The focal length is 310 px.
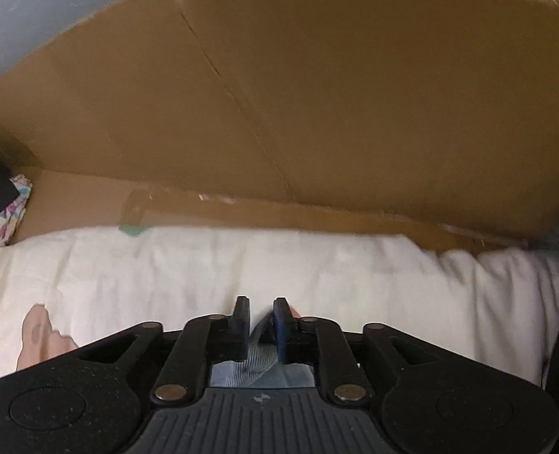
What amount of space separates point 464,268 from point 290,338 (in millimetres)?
163

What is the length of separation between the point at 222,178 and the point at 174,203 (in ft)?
0.237

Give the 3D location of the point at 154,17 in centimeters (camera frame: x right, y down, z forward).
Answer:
(-7.3, -12.6, 13.8)

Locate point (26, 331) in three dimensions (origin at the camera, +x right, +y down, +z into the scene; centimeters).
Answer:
(-30.0, 12.3, 25.3)

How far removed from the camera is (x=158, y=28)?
0.146 metres

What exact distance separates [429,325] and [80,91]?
353 millimetres

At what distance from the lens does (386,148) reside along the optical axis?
17.6 centimetres

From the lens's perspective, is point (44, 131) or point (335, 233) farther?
point (44, 131)

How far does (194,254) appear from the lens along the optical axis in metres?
0.259

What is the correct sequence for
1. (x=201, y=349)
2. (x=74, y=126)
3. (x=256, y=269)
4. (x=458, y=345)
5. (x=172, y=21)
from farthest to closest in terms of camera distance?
(x=74, y=126) > (x=256, y=269) > (x=458, y=345) > (x=172, y=21) > (x=201, y=349)

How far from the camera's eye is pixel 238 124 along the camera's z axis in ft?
0.677

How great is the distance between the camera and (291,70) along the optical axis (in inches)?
5.87

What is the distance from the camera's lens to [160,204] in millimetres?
315

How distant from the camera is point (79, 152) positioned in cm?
33.4

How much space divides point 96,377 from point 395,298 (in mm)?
191

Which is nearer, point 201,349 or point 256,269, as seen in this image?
point 201,349

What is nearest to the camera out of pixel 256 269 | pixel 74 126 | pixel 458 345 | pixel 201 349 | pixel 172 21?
pixel 201 349

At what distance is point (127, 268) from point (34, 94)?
241 mm

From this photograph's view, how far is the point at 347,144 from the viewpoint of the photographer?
18.5 cm

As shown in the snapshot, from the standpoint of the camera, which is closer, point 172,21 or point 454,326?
point 172,21

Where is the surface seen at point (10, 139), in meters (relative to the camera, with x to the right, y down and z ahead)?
(-0.483, -0.165, 0.371)

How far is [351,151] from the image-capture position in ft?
0.624

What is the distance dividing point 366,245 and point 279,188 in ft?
0.291
